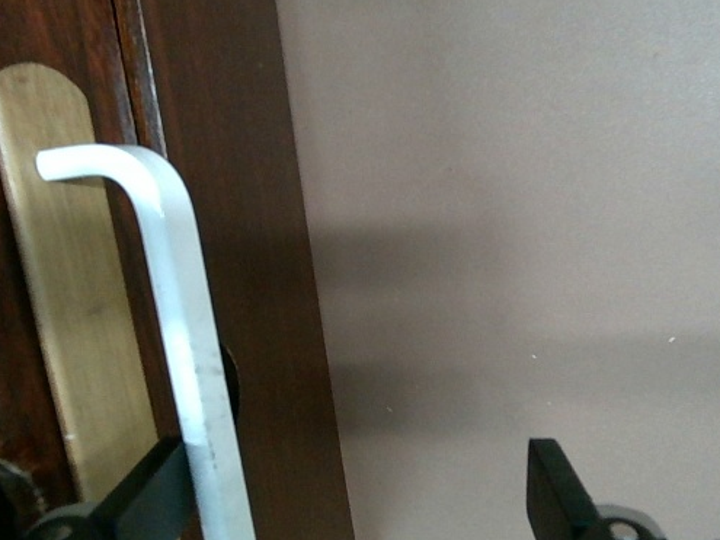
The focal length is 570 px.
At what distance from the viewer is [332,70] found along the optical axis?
27.2 cm

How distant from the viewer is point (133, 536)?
12.1 centimetres

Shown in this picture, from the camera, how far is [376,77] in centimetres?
26.7

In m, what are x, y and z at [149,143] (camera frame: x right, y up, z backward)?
(-0.065, 0.040, -0.179)

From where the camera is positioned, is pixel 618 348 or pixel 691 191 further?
pixel 618 348

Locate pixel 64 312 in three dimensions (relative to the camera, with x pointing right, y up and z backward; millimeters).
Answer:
(-72, -10, -142)

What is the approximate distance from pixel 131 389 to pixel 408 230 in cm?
15.5

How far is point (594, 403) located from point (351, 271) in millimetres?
136

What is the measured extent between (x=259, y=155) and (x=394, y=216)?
73 millimetres

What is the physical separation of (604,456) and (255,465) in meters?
0.168

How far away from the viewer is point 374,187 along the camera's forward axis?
10.95 inches

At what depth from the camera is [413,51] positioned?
0.847ft

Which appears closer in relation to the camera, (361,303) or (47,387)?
(47,387)

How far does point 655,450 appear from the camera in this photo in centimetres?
26.0

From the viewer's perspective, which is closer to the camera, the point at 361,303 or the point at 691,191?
the point at 691,191

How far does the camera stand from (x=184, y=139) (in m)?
0.191

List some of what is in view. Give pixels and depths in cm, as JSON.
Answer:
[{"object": "white bar", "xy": [197, 396], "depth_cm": 13.8}]

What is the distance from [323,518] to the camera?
28.1 centimetres
